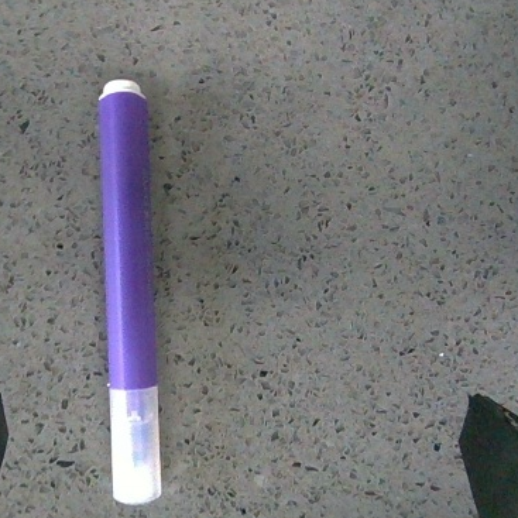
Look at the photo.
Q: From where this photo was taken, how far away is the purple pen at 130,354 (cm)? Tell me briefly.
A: 17.1 centimetres.
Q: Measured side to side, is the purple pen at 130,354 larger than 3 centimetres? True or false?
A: false
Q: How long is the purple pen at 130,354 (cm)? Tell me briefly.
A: Estimated 13.0 centimetres.
